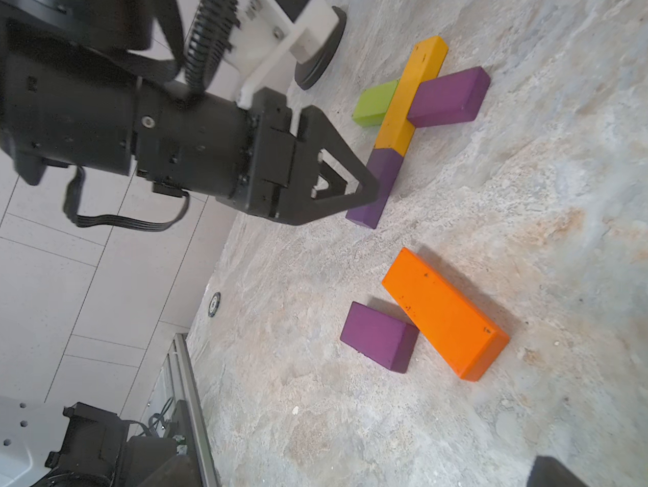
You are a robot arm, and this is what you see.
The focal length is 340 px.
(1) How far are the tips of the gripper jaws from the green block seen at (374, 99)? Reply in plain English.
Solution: The distance separating the green block seen at (374, 99) from the fingertips is 31.4 centimetres.
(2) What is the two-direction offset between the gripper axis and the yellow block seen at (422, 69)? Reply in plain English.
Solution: Before approaching the yellow block seen at (422, 69), the arm must first move 4.8 centimetres right and 10.2 centimetres up.
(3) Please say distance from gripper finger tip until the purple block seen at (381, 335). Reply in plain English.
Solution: The gap between the jaw tips and the purple block seen at (381, 335) is about 13.2 centimetres.
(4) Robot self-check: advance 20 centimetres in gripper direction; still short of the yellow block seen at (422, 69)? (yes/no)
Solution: Yes.
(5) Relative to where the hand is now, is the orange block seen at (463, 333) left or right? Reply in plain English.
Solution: In the photo, the orange block seen at (463, 333) is found to the right of the gripper.
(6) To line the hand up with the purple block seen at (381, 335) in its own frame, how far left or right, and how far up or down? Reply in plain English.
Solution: The alignment correction needed for the purple block seen at (381, 335) in the tool frame is 1.2 centimetres right and 4.7 centimetres down.
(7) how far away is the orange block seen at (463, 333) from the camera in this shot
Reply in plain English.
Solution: Seen from the camera, the orange block seen at (463, 333) lies at a depth of 17.8 centimetres.
